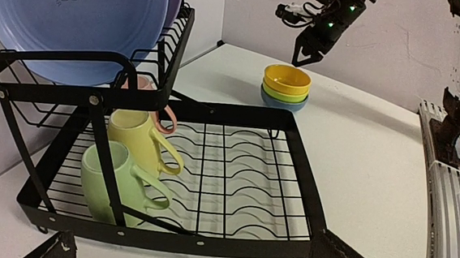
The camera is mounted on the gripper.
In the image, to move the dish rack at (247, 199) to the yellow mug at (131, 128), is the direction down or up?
up
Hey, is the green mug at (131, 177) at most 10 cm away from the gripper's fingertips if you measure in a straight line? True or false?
false
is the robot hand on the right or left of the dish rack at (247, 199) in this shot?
left
